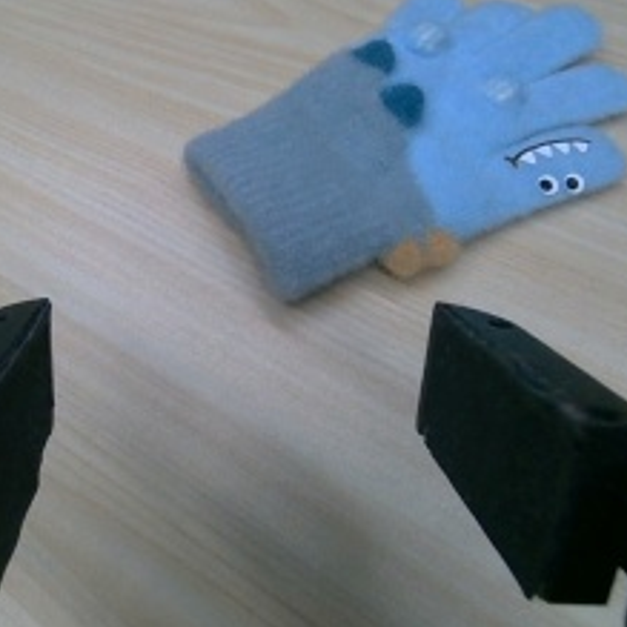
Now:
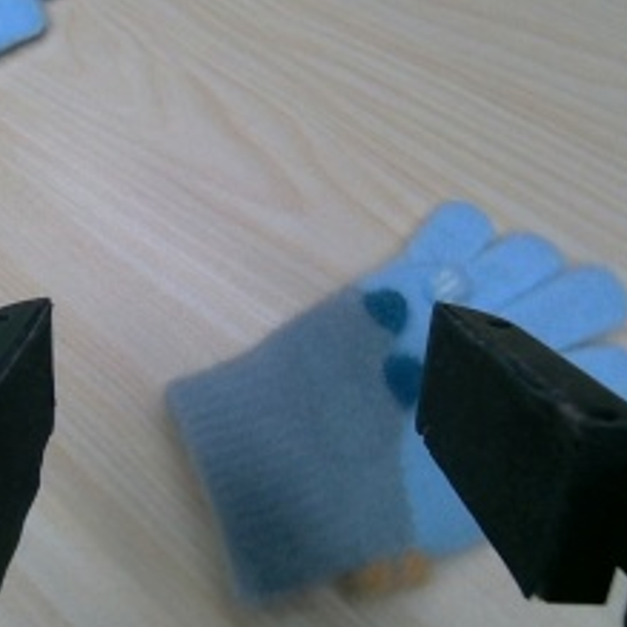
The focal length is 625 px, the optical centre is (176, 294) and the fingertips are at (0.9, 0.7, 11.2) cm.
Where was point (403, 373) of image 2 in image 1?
[399, 95]
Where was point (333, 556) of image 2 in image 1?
[363, 238]
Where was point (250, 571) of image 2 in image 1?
[286, 271]
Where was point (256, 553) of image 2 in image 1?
[289, 251]
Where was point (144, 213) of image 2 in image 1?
[144, 47]
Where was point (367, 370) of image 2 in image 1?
[366, 103]
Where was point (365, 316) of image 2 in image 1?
[356, 63]
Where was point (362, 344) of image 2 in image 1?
[357, 84]
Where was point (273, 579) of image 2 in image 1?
[308, 266]
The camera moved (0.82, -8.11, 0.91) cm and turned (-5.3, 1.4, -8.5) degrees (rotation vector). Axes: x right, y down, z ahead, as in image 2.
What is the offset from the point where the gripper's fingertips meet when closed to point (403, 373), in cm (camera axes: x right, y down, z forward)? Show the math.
In image 1: (399, 95)
Lens distortion: small
Without the rotation = (399, 95) rotated by (5.3, -1.4, 8.5) degrees = (421, 67)
Shift in y = 67 − 373 = -306 px
Pixels from centre = 67 − 294 = -227 px
Depth = (focal length × move down − pixels from centre × move ahead) ÷ shift = (625 × (-8.11) − (-227) × 0.91) ÷ (-306) = (-5068.75 − (-206.57)) ÷ (-306) = -4862.18 ÷ (-306) = 15.9 cm
Right of the camera = (x − centre x) × depth ÷ focal length = (403 − 176) × 15.9 ÷ 625 = 5.8 cm
Down from the camera = (y − centre y) × depth ÷ focal length = (373 − 294) × 15.9 ÷ 625 = 2.0 cm
From the fingertips = (right, down, depth) − fingertips = (5.8, 2.0, 15.9) − (0.9, 0.7, 11.2) = (4.9, 1.3, 4.7) cm
Would the fingertips close on that exact spot? no
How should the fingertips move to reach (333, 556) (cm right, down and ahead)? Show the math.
In image 1: (363, 238)
Lens distortion: small
Without the rotation = (363, 238) rotated by (5.3, -1.4, 8.5) degrees = (359, 207)
Shift in y = 207 − 556 = -349 px
Pixels from centre = 207 − 294 = -87 px
Depth = (focal length × move down − pixels from centre × move ahead) ÷ shift = (625 × (-8.11) − (-87) × 0.91) ÷ (-349) = (-5068.75 − (-79.17)) ÷ (-349) = -4989.58 ÷ (-349) = 14.3 cm
Right of the camera = (x − centre x) × depth ÷ focal length = (333 − 176) × 14.3 ÷ 625 = 3.6 cm
Down from the camera = (y − centre y) × depth ÷ focal length = (556 − 294) × 14.3 ÷ 625 = 6.0 cm
From the fingertips = (right, down, depth) − fingertips = (3.6, 6.0, 14.3) − (0.9, 0.7, 11.2) = (2.7, 5.3, 3.1) cm
Would the fingertips close on that exact spot? no
